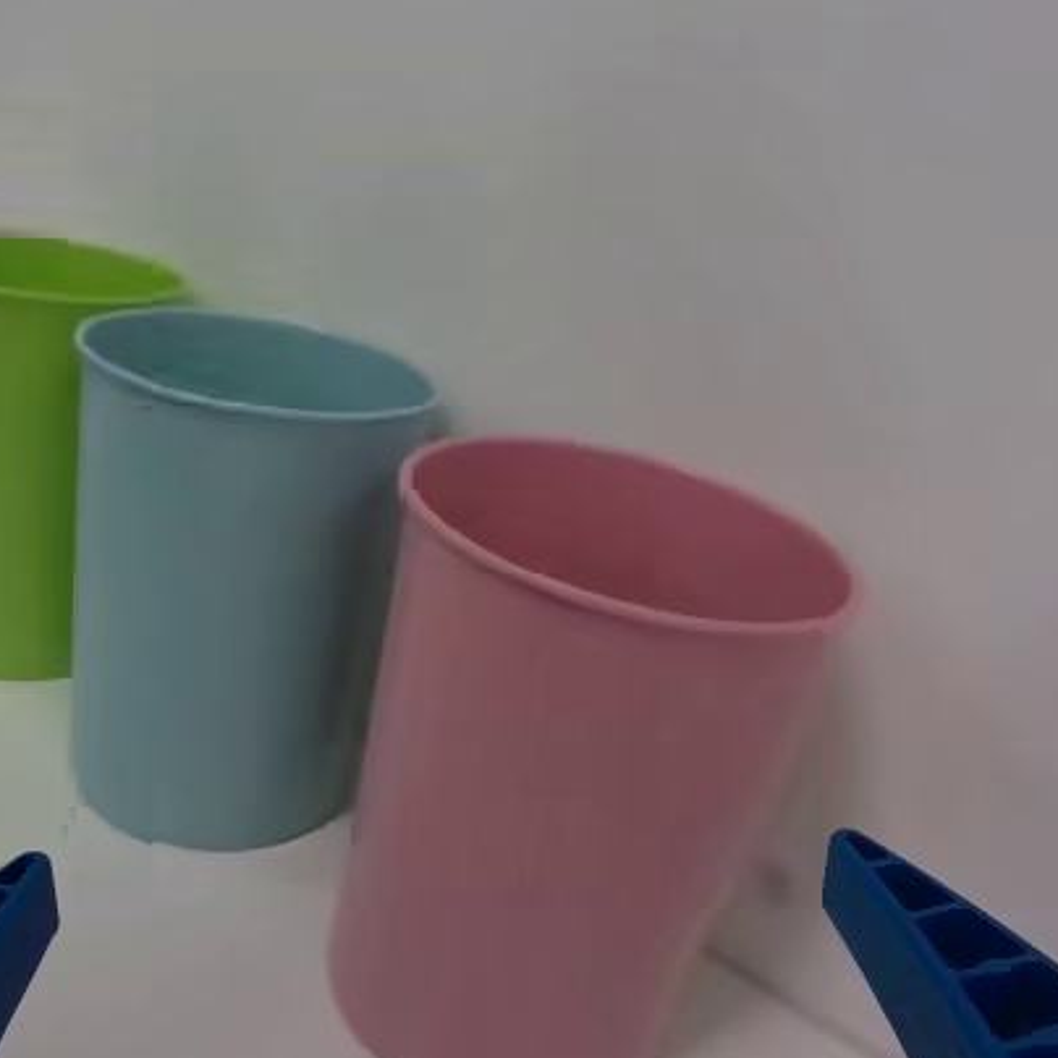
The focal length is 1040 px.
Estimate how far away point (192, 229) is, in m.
0.594
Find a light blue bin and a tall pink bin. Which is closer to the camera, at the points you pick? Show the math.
Light blue bin: pixel (237, 530), depth ≈ 41.6 cm
Tall pink bin: pixel (577, 716), depth ≈ 30.9 cm
Compare the depths: 30.9 < 41.6
Answer: tall pink bin
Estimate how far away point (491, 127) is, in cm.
46.7
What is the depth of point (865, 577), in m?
0.414
